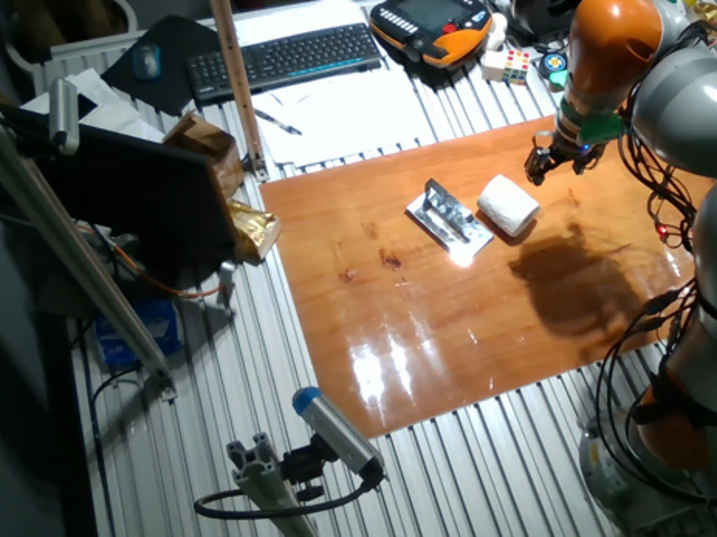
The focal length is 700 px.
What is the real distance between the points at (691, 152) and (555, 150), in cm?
41.4
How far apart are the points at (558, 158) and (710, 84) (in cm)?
44.5
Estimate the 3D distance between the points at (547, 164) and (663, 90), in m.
0.42
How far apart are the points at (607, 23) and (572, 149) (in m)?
0.29
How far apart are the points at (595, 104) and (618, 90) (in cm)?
4.9
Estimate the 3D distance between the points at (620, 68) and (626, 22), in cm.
6.7
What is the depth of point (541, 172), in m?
1.29
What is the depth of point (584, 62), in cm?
101.1
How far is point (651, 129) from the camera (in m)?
0.88
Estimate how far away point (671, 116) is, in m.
0.84
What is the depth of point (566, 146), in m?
1.21
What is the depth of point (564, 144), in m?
1.21
